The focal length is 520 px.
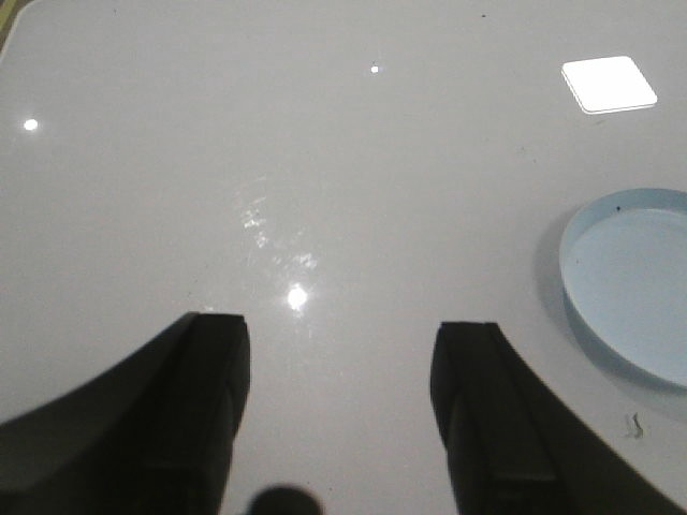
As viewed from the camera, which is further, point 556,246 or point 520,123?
point 520,123

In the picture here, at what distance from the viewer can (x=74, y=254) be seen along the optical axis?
0.486 metres

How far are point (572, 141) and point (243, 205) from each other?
336 mm

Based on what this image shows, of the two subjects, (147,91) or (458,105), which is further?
(147,91)

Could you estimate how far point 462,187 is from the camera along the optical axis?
50.8 centimetres

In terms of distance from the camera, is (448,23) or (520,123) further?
(448,23)

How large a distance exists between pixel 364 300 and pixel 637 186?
0.921ft

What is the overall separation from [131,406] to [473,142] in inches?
19.97

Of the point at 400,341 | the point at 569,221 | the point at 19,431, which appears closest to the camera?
the point at 19,431

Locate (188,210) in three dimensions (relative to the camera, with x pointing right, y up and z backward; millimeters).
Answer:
(-151, 22, -510)

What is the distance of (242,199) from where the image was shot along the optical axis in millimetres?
515

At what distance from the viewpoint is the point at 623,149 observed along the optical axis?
52.3 cm

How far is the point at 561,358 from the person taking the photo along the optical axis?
1.319 ft

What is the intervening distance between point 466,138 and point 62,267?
40.7 centimetres

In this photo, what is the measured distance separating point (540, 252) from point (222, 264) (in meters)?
0.279

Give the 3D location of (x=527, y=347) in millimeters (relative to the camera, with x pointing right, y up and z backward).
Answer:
(142, -88, -410)

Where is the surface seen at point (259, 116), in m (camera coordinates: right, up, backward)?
(-0.095, 0.130, -0.585)

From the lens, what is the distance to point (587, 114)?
556mm

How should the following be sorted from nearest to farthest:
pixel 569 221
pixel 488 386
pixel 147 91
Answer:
pixel 488 386 < pixel 569 221 < pixel 147 91

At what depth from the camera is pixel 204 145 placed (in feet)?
1.846

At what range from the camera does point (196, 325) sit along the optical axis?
0.109 m

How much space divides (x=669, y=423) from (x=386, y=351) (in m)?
0.202

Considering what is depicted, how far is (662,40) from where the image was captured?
2.034ft
